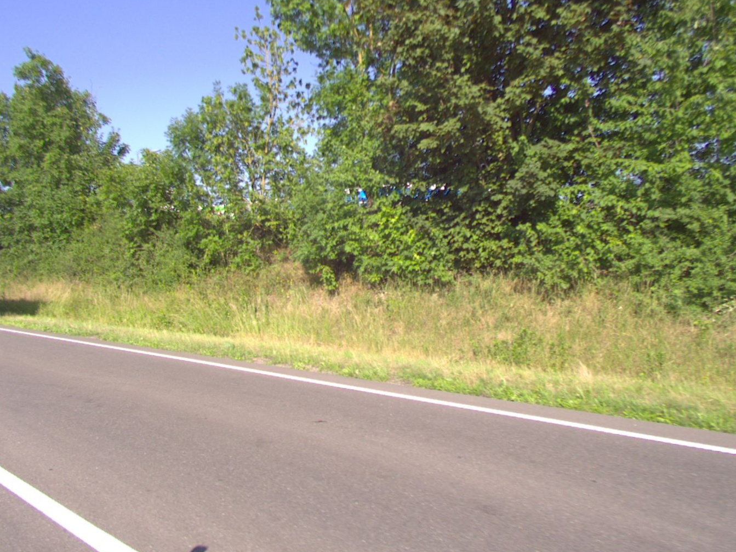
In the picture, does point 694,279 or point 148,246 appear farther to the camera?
point 148,246

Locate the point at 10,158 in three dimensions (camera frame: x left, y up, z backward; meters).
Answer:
(18.39, 5.89, -26.63)

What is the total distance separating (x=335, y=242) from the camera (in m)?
12.3

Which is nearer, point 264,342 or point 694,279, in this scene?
point 694,279

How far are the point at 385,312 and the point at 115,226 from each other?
13.4m

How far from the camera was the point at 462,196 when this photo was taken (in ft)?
43.3

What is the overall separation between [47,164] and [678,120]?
24716 millimetres

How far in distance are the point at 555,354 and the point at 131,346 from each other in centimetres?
824

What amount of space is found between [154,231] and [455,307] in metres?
11.6

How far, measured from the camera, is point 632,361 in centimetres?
804

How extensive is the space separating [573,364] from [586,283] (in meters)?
2.25

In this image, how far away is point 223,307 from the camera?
13.8m

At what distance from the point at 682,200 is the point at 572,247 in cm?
178

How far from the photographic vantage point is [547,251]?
1044 centimetres

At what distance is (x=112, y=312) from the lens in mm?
16881

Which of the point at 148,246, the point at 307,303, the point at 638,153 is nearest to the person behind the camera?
the point at 638,153

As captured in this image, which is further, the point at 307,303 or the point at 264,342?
the point at 307,303

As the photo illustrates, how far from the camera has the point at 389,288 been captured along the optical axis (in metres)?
12.7

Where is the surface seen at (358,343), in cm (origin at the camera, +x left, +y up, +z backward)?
(20, -127, -1060)

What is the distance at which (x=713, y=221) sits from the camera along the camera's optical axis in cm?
876

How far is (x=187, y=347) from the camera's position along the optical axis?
10615 millimetres

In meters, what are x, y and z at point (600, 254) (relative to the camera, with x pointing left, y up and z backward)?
(-3.97, 0.36, -9.72)

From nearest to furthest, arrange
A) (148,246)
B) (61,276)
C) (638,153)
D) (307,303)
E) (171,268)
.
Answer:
(638,153), (307,303), (171,268), (148,246), (61,276)
